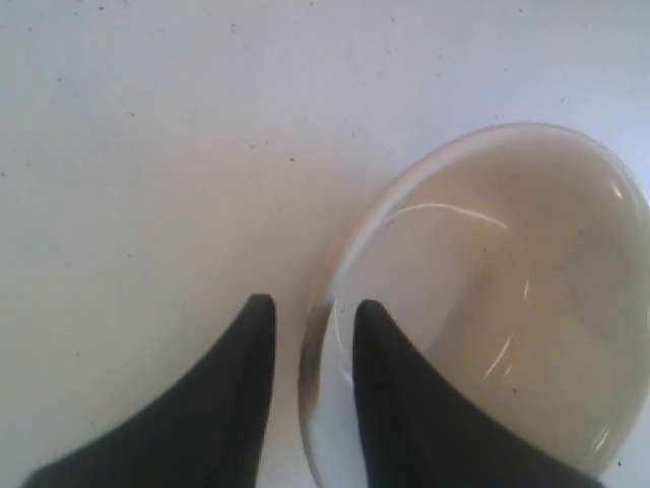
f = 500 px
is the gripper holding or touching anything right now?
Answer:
its two dark fingers are on either side of the rim of a glossy, light-colored dish, but it's hard to tell if they're actually touching it.
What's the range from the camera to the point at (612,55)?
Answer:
The depth at the point at (612,55) is 22.0 centimetres.
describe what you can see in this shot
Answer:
a glossy, pale round dish sits on a white surface dotted with small dark specks. two dark gripper fingers reach in from the bottom, one on each side of the dish's rim. light reflects off the inside of the dish, and part of it is cut off by the edge of the photo.
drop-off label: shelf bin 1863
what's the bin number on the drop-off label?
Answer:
bin 1863
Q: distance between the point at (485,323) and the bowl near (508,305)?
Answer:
The vector from the point at (485,323) to the bowl near (508,305) has a length of 1.0 centimetres.
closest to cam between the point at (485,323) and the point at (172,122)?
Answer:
Looking at the point at (485,323) and the point at (172,122), the camera sits closer to the point at (172,122).
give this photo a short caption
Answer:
gripper fingers at the rim of a pale dish
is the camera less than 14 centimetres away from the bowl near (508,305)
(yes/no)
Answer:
No
